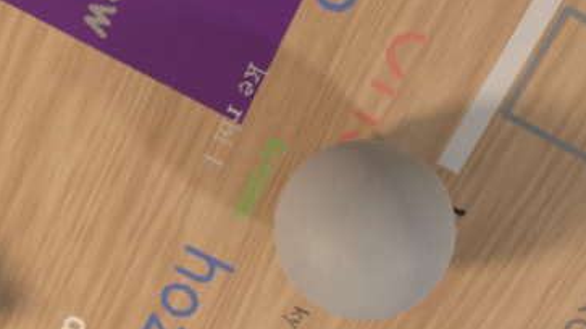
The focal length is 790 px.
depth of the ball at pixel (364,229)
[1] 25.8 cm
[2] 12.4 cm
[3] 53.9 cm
[1] 25.8 cm
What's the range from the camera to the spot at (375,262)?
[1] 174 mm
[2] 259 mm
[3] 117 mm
[2] 259 mm
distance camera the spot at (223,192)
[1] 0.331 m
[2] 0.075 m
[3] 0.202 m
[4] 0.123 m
[1] 0.331 m
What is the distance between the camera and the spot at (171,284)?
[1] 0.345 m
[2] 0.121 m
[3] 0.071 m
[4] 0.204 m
[1] 0.345 m
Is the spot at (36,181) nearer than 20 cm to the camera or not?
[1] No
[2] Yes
[1] No
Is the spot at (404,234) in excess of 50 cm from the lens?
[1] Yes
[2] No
[2] No
